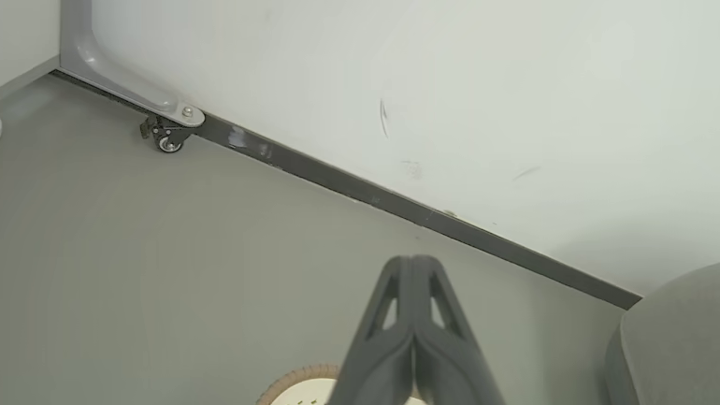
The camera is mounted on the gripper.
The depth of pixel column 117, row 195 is 0.623 meters.
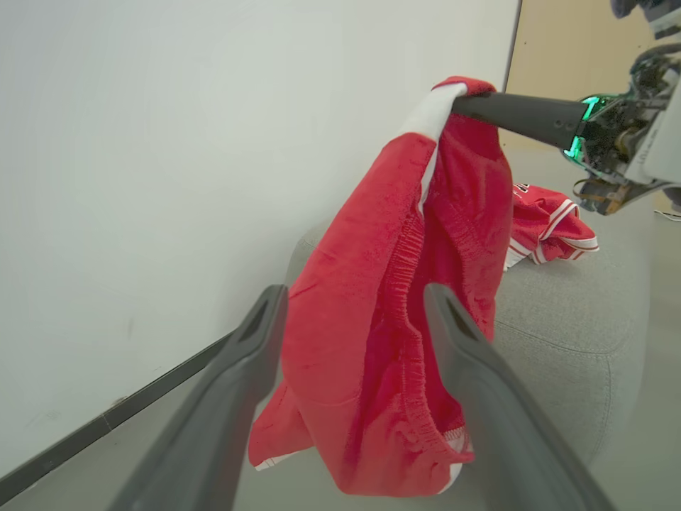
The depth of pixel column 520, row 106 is 0.166 meters.
